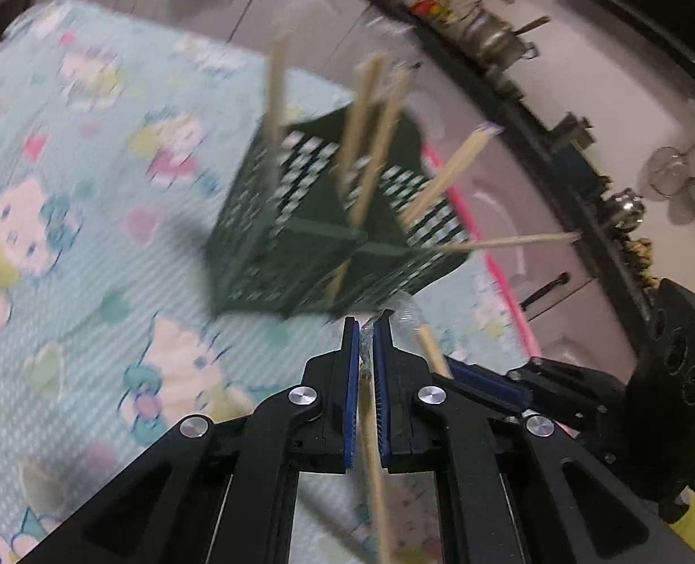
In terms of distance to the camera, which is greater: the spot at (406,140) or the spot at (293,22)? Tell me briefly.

Probably the spot at (293,22).

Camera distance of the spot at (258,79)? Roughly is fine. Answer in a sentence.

That's 44 centimeters.

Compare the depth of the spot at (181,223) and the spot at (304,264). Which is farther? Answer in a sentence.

The spot at (181,223) is the farther one.

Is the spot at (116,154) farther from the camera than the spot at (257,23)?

no

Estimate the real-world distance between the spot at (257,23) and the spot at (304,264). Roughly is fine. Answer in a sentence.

I get 122 centimeters.

